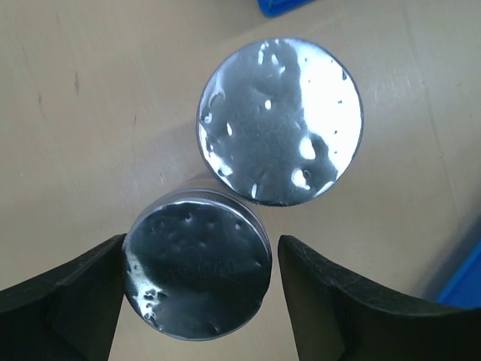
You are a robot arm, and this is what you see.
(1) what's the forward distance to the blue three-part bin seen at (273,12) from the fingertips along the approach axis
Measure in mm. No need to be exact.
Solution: About 176 mm
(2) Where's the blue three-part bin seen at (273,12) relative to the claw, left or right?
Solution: Right
